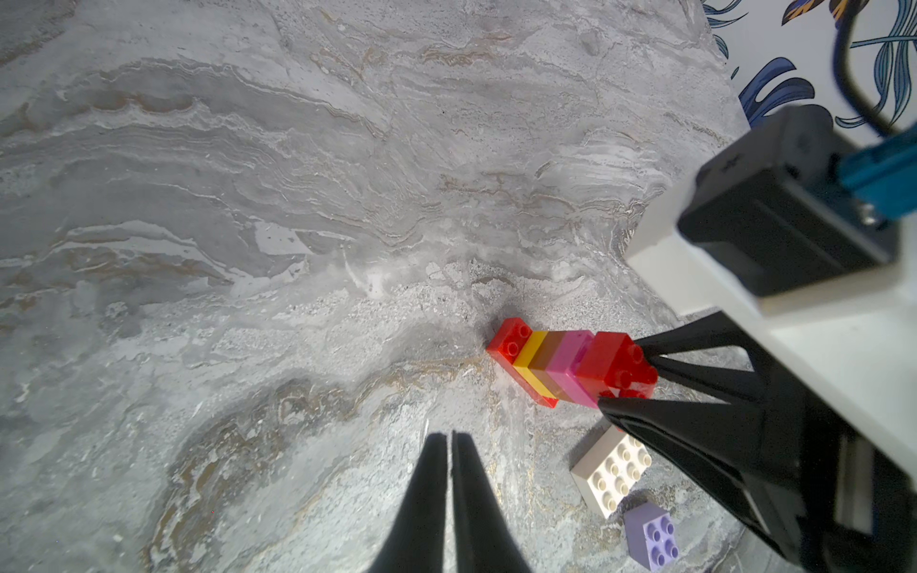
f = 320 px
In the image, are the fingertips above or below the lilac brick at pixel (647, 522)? above
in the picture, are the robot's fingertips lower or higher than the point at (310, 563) higher
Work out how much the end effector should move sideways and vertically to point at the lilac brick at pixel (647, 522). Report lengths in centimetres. right by 15.8 cm / down by 19.7 cm
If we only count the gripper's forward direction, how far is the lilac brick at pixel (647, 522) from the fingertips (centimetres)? 8.2 cm
